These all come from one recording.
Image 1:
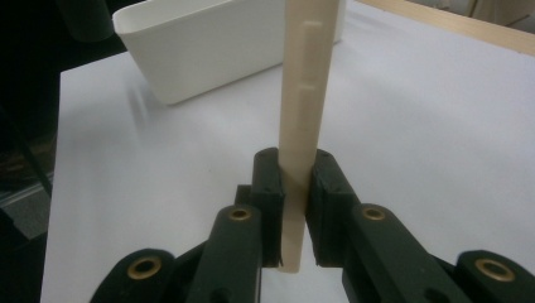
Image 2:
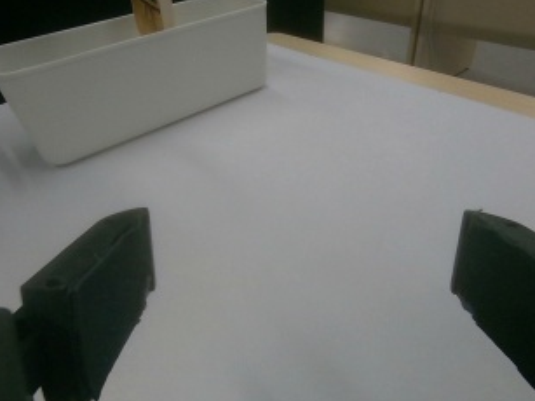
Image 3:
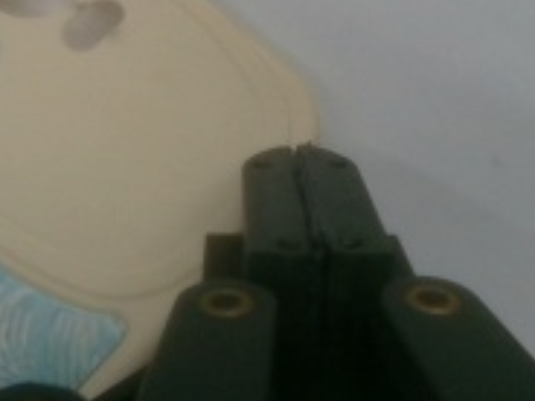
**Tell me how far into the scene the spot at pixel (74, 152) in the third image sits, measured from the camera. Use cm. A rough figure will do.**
Approximately 9 centimeters

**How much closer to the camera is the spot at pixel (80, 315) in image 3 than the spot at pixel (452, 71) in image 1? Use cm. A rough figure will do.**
21 centimeters

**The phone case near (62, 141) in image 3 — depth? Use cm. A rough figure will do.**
Approximately 9 centimeters

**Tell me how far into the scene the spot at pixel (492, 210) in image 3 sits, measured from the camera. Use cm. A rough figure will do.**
Approximately 13 centimeters

